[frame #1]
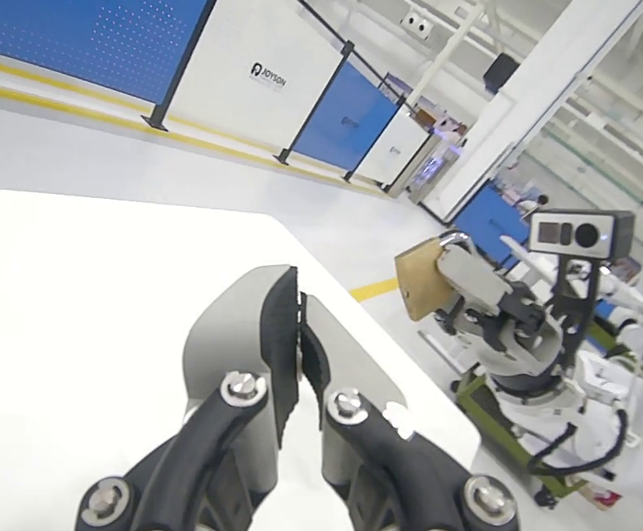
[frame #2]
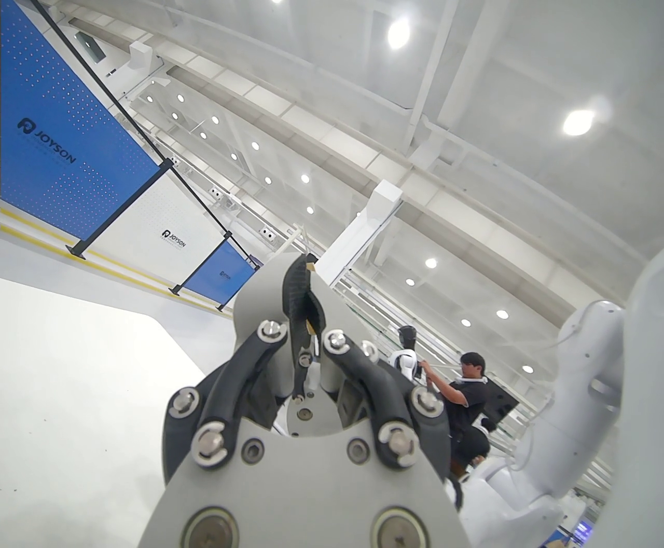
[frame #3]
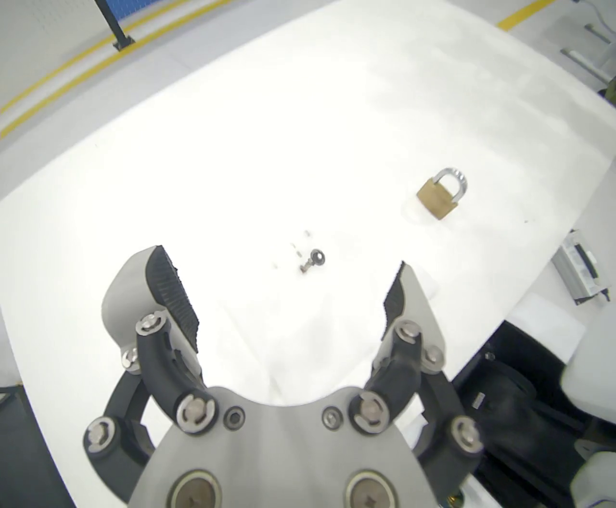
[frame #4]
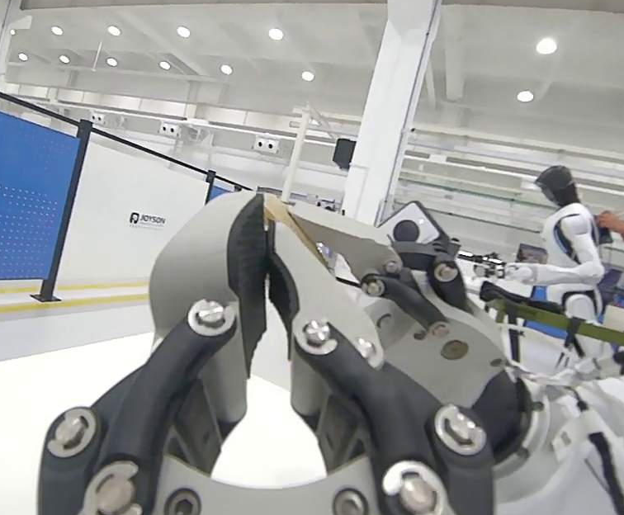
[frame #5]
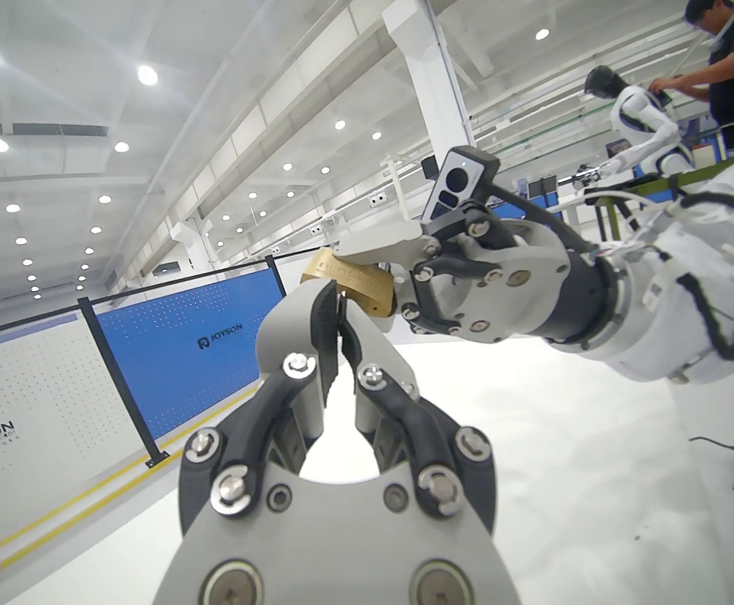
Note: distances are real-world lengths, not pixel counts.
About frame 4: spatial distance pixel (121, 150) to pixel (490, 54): 6.92 m
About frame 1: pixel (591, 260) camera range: 0.29 m
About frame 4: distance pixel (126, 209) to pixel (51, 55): 8.04 m
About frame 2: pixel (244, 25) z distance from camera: 6.25 m
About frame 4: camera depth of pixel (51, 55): 8.02 m
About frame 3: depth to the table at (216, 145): 0.34 m
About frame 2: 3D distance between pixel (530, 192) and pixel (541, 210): 0.48 m
